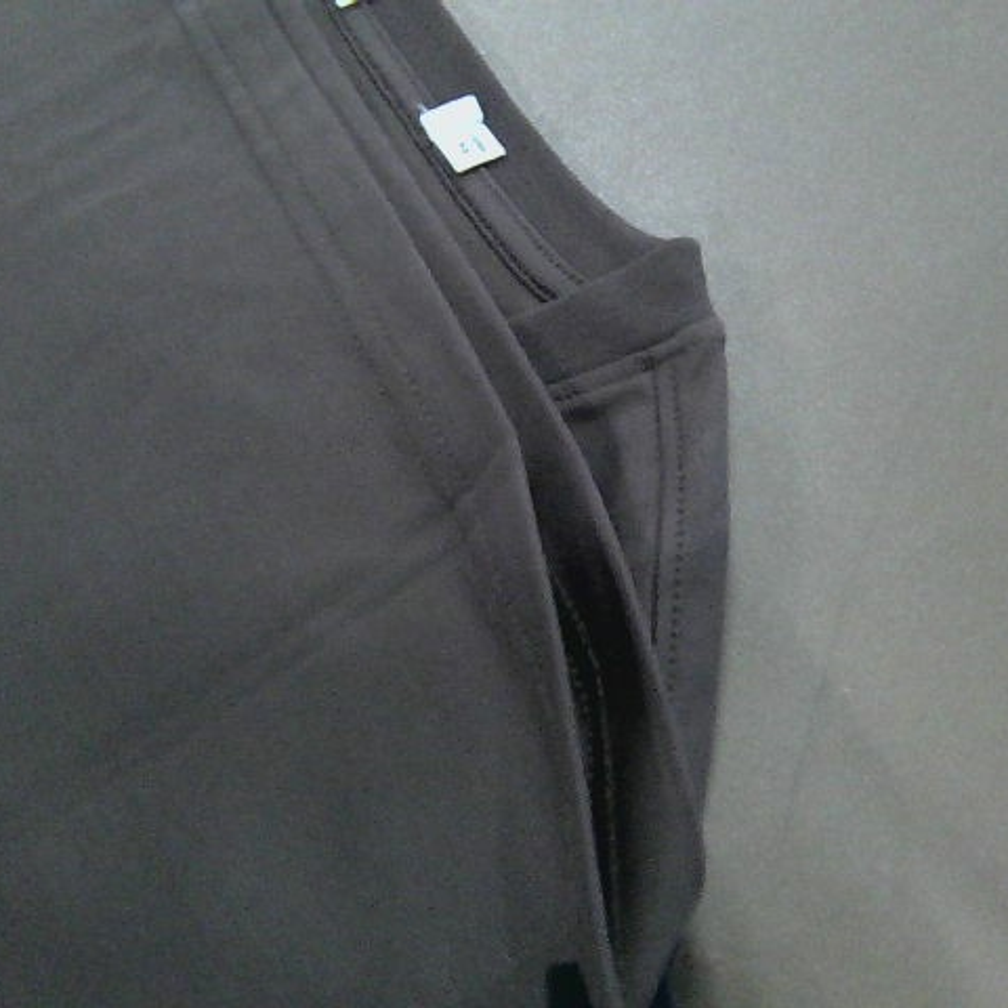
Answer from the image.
[request] Can you tell how far the tag is from the camera? (Unit: centimeters) Just the number.
[reply] 21.6
[request] What would you say the width of the tag is? (Unit: centimeters) Just the number.
[reply] 1.3
